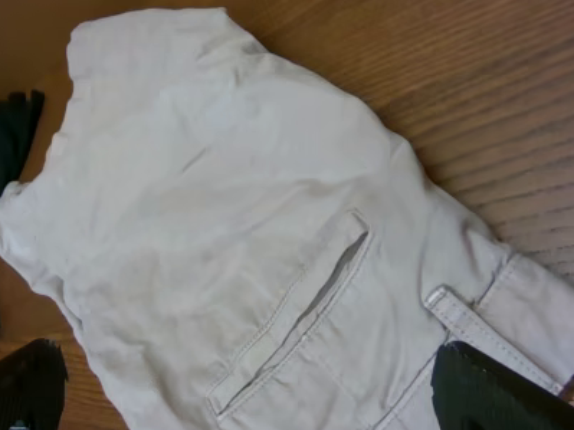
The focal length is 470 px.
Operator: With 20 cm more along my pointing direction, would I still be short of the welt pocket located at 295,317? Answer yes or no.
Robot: no
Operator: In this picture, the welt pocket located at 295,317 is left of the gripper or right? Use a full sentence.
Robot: The side of the gripper that the welt pocket located at 295,317 is on is the right.
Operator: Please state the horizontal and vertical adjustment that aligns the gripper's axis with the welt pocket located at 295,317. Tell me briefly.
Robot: It's 2.5 cm to the right and 9.1 cm down.
